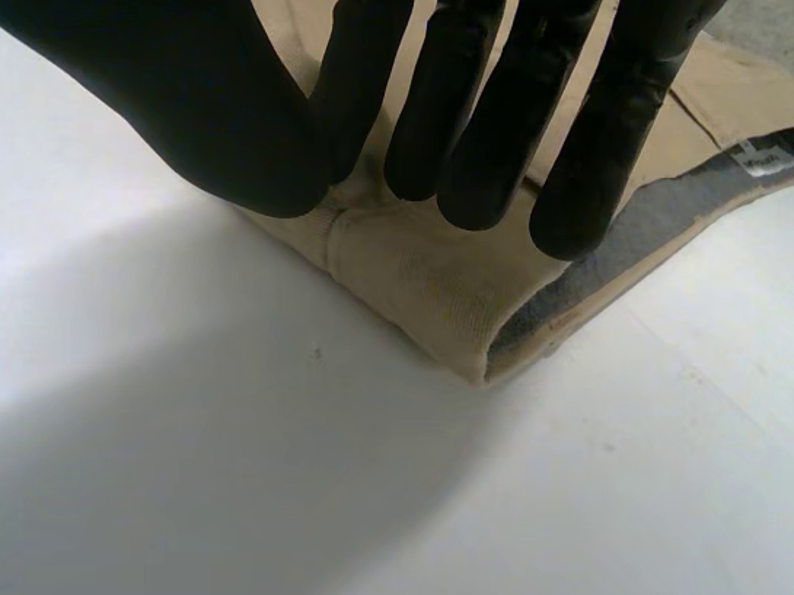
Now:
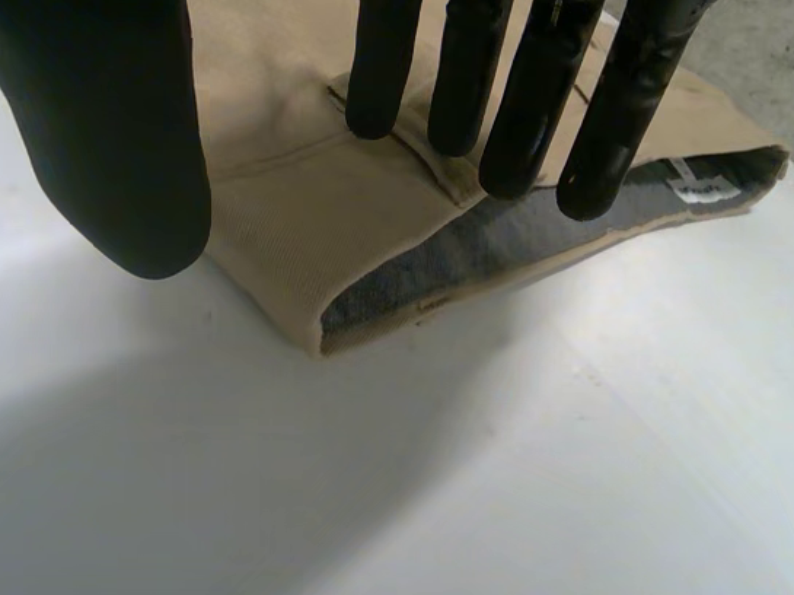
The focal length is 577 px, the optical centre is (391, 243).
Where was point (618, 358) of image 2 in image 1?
[716, 351]
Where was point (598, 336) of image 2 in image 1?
[691, 330]
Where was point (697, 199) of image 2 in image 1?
[762, 171]
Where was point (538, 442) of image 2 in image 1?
[658, 451]
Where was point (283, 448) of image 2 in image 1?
[415, 485]
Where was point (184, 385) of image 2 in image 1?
[308, 429]
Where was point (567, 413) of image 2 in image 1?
[680, 417]
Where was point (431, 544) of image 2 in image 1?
[577, 572]
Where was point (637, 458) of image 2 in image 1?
[756, 458]
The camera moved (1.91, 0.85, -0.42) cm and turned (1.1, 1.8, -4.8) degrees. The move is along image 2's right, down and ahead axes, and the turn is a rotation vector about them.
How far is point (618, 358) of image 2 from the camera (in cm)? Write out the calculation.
Same point in image 1: (716, 351)
Lens distortion: small
With the camera's turn undone = (716, 351) rotated by (-1.1, -1.8, 4.8) degrees = (683, 386)
Shift in x = 683 - 618 = 65 px
Pixels from centre = 683 - 391 = 292 px
Depth = (focal length * move right - pixels from centre * move ahead) / shift = (577 * 1.91 - 292 * (-0.42)) / 65 = (1102.07 - (-122.64)) / 65 = 1224.71 / 65 = 18.8 cm
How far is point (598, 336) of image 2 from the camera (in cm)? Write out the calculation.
Same point in image 1: (691, 330)
Lens distortion: small
With the camera's turn undone = (691, 330) rotated by (-1.1, -1.8, 4.8) degrees = (661, 364)
Shift in x = 661 - 598 = 63 px
Pixels from centre = 661 - 391 = 270 px
Depth = (focal length * move right - pixels from centre * move ahead) / shift = (577 * 1.91 - 270 * (-0.42)) / 63 = (1102.07 - (-113.4)) / 63 = 1215.47 / 63 = 19.3 cm
